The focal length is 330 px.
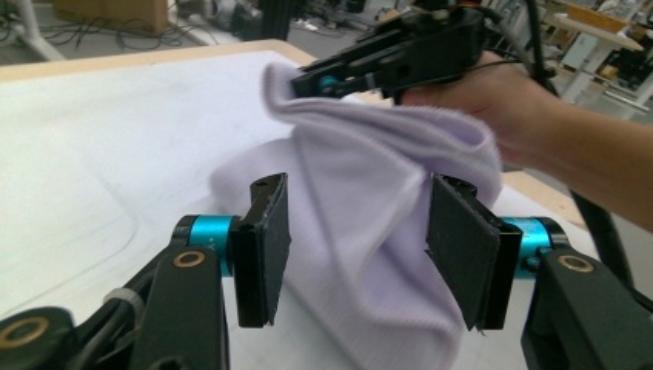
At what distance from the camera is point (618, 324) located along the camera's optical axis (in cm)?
5.1

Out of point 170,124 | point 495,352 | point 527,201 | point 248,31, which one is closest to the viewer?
point 495,352

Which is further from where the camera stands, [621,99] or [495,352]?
[621,99]

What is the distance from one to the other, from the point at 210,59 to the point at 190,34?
6.217 ft

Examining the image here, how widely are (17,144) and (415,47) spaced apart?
29.1 centimetres

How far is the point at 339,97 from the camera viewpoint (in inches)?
9.15

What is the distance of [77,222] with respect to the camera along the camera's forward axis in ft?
0.68

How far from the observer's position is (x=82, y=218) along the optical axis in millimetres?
211

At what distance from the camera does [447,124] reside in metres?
0.17

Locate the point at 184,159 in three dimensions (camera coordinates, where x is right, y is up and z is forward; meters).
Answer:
(-0.118, 0.020, 0.278)

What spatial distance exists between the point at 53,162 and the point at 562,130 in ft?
1.19

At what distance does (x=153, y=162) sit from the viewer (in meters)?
0.27

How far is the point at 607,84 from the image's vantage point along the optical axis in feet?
11.31

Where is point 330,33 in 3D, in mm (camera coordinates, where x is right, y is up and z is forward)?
(44, 1350, 2986)

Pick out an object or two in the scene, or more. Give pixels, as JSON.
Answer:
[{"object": "towel", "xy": [362, 178]}]

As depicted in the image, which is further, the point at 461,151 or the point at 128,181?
the point at 128,181

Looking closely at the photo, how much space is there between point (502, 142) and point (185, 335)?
0.25 m

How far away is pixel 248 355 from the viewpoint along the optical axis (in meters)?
0.17
